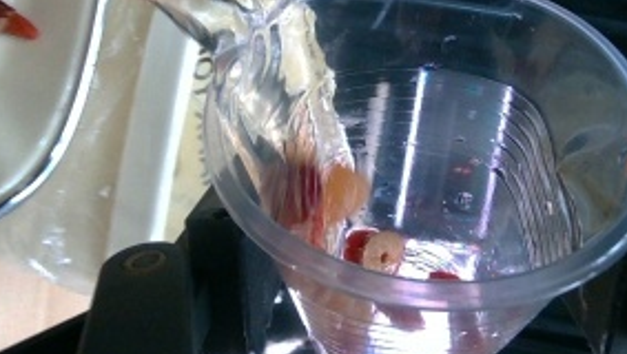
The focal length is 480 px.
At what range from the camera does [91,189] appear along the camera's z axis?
0.597ft

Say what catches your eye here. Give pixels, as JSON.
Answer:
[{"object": "clear plastic cup", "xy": [430, 186]}]

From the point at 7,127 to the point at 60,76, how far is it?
0.81 inches

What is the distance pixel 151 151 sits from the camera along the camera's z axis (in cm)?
17.7

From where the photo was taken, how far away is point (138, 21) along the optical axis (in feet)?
0.591

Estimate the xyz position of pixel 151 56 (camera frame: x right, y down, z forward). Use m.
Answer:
(-0.058, -0.044, 0.177)

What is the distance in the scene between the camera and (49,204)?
0.606 ft

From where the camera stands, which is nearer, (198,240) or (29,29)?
(198,240)

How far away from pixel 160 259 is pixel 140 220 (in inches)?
4.56

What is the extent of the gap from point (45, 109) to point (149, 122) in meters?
0.034

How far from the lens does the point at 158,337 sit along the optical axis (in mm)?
58

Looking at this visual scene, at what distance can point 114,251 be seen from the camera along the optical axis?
18.2 centimetres

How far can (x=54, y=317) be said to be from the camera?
14.86 inches

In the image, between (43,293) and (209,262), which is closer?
(209,262)

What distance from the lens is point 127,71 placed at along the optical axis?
17.9 centimetres

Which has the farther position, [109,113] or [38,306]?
[38,306]

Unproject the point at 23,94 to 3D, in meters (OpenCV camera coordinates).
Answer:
(-0.085, -0.025, 0.149)

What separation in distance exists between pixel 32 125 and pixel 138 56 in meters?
0.046
